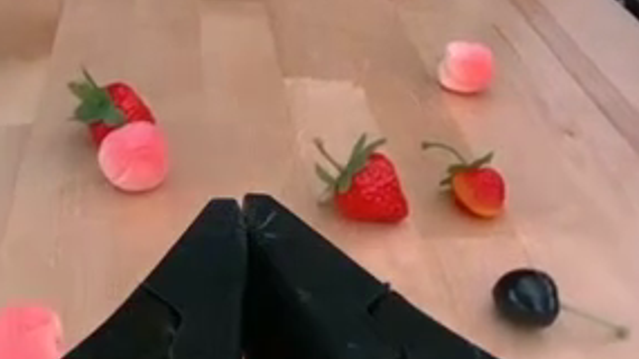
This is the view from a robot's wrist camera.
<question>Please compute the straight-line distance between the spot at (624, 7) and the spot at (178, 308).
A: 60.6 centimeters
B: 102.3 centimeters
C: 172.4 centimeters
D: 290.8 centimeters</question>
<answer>A: 60.6 centimeters</answer>
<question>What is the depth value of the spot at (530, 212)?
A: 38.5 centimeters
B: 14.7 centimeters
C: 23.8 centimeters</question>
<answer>A: 38.5 centimeters</answer>
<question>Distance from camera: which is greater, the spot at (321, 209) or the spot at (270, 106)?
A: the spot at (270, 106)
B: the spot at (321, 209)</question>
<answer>A: the spot at (270, 106)</answer>
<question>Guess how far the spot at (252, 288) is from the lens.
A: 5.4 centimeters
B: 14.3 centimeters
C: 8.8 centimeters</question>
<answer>C: 8.8 centimeters</answer>
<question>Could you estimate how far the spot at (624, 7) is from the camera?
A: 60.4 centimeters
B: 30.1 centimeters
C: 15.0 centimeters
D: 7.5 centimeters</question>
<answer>A: 60.4 centimeters</answer>
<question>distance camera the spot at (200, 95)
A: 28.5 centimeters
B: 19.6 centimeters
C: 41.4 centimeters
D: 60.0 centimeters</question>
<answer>C: 41.4 centimeters</answer>
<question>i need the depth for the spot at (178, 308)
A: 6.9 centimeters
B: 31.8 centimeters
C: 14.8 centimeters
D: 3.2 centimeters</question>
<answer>A: 6.9 centimeters</answer>
